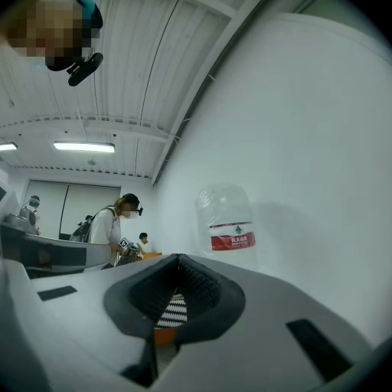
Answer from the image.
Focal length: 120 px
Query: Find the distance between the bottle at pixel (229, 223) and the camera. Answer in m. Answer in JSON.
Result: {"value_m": 0.44}
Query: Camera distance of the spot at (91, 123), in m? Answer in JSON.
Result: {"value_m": 1.24}
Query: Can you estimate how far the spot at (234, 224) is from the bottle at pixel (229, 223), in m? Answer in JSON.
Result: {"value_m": 0.02}
